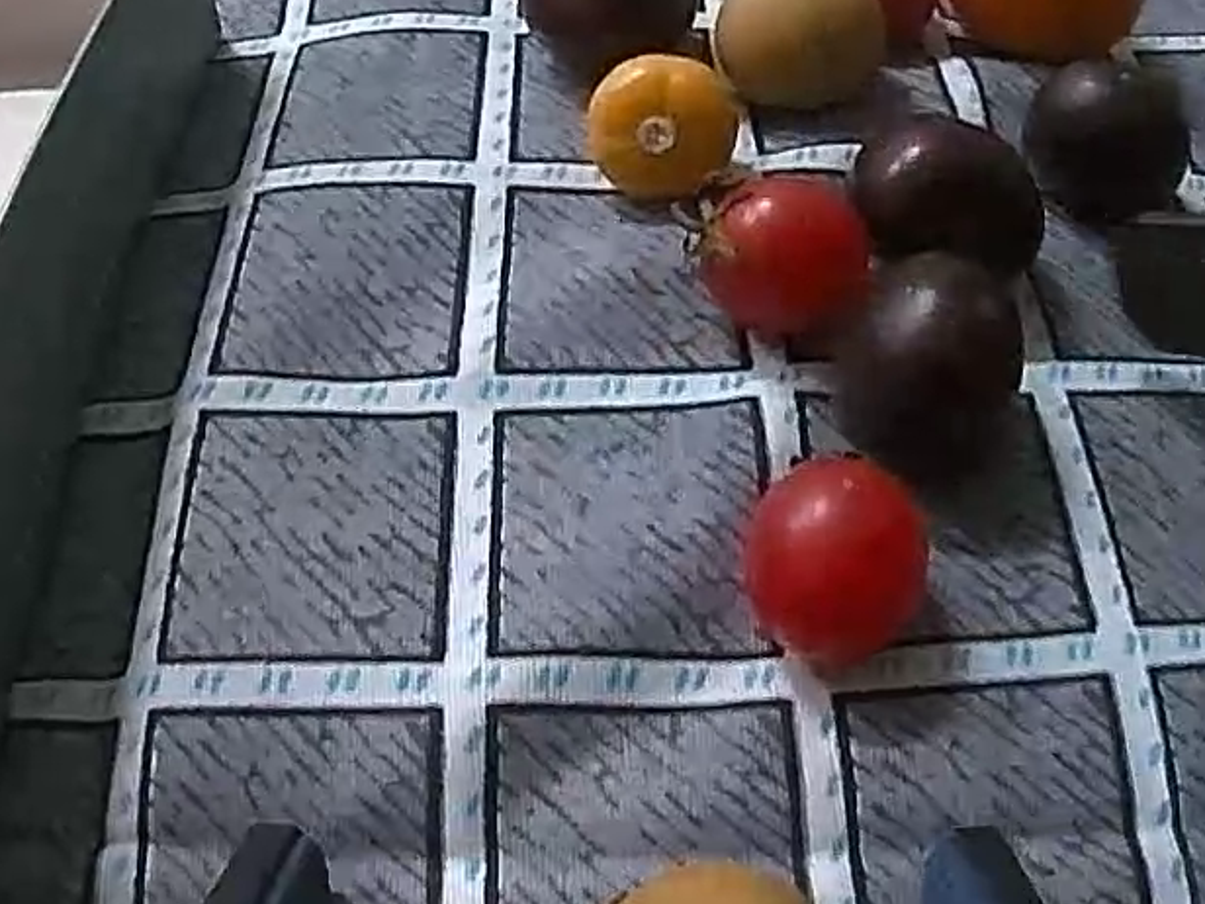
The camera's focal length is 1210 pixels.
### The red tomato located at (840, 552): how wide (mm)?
approx. 21 mm

